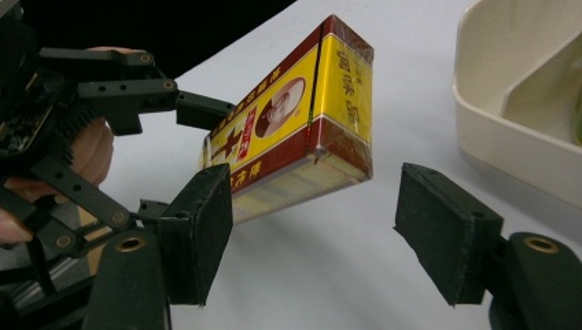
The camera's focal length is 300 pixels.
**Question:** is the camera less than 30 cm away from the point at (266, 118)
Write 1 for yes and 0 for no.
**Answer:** 1

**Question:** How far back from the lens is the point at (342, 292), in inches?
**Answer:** 6.8

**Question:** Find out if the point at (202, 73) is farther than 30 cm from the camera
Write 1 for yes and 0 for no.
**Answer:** 1

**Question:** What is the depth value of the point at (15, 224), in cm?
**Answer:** 13.4

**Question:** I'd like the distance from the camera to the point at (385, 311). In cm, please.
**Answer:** 16.0

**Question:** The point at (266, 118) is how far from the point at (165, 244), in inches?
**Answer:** 2.6

